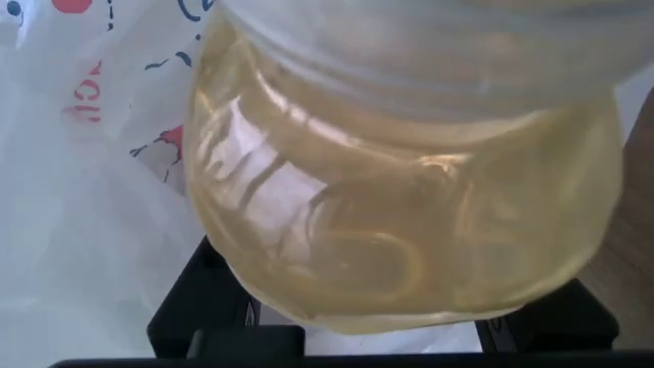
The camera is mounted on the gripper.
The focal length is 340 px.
<question>I need to know which of pixel (47, 47) and pixel (79, 218) is farther from the camera.</question>
<answer>Pixel (79, 218) is deeper.</answer>
<question>I need to know which of pixel (75, 62) and pixel (637, 288) is farther from the camera.</question>
<answer>Pixel (637, 288) is deeper.</answer>
<question>I need to know which of pixel (632, 246) and pixel (60, 246) is farther from the camera.</question>
<answer>Pixel (632, 246) is deeper.</answer>
<question>From this vantage point, how far off is pixel (115, 169), in inches?</question>
<answer>6.7 in from the camera.</answer>
